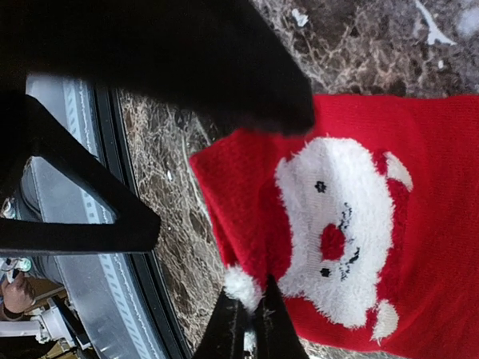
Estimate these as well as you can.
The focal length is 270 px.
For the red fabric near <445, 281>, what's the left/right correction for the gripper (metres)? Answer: Right by 0.058 m
